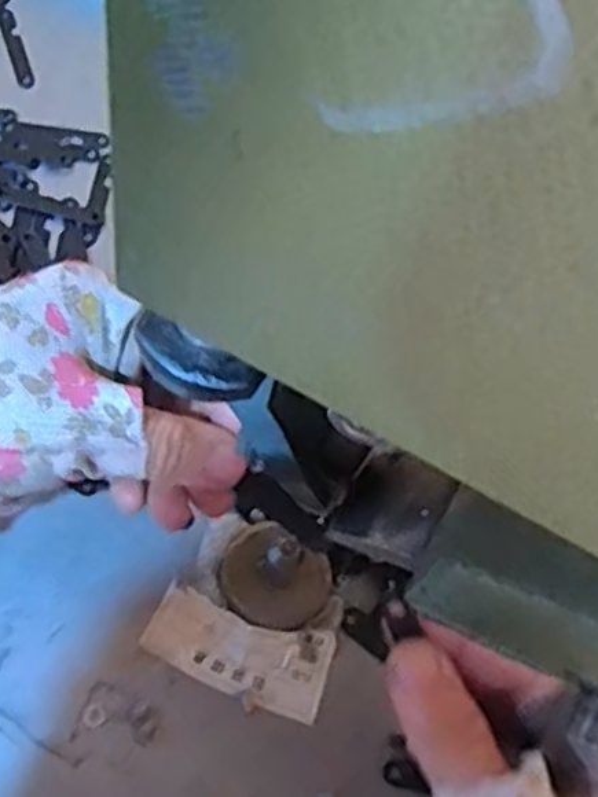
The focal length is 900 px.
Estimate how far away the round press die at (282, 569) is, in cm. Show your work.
Edges: (217, 576), (332, 576)
Real span ≈ 4.3 cm
Span in pixels = 332 - 217 = 115 px
Depth = focal length × real span / span in pixels = 900 × 4.3 / 115 = 33.7 cm
